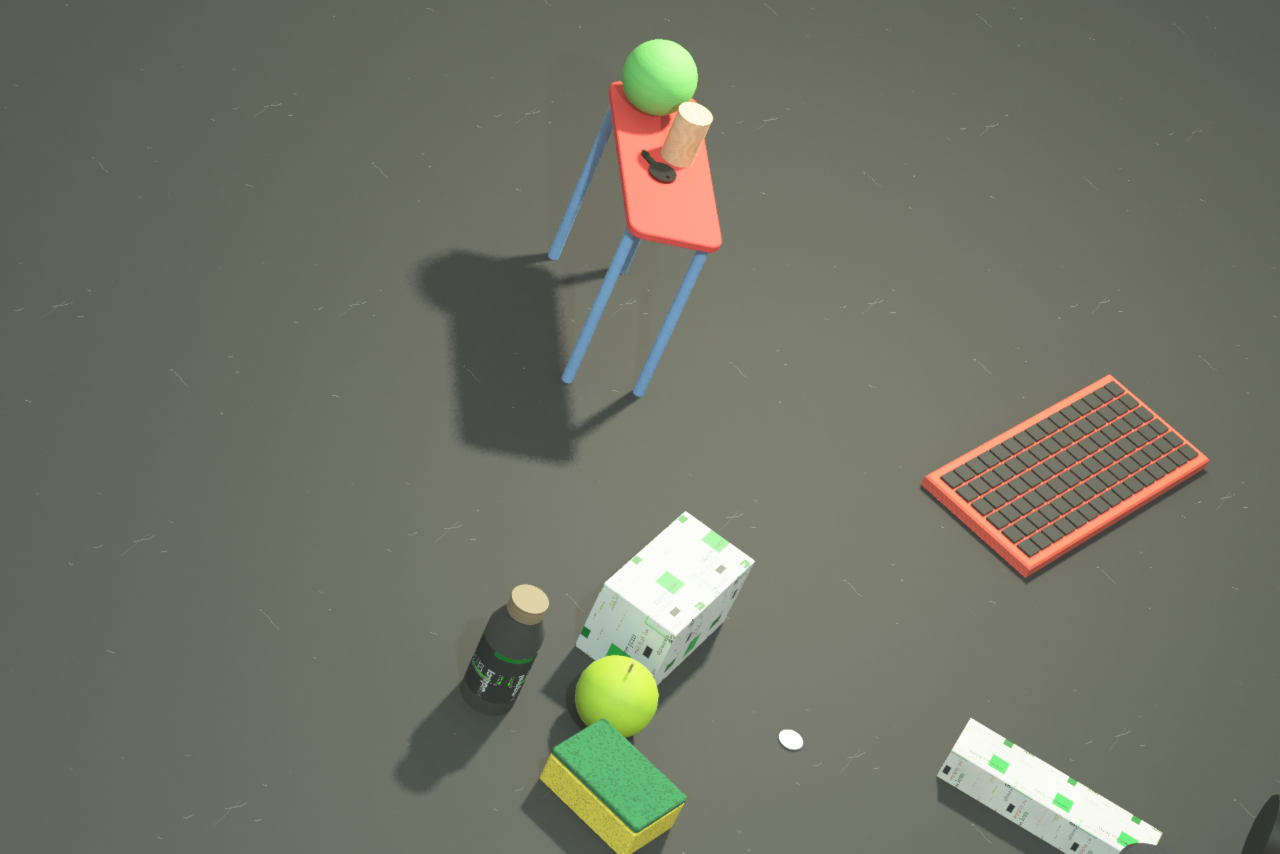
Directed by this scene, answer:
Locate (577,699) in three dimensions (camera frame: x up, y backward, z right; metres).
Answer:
(-0.215, -2.540, -0.049)

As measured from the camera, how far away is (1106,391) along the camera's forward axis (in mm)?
3089

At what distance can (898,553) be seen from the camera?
111.87 inches

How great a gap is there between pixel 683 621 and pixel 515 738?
0.544 feet

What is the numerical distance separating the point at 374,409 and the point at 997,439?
605 millimetres

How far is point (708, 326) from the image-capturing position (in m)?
2.985

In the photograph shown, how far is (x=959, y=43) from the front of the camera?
11.448 ft

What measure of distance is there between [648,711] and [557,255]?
0.591 metres

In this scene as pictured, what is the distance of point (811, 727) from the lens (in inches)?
104.18

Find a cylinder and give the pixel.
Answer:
(686,134)

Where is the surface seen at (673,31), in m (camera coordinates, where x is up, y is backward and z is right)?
(0.407, -3.321, 0.034)

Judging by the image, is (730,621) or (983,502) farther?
(983,502)

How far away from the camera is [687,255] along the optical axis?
3053mm

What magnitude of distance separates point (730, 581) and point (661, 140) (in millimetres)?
433

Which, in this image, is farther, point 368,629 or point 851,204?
point 851,204

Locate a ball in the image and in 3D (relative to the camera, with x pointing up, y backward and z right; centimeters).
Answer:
(659, 77), at (30.4, -280.7, 1.7)

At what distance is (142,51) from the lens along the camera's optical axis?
3.001m

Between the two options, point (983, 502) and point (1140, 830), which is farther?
point (983, 502)

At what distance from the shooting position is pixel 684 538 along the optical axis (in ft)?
8.679
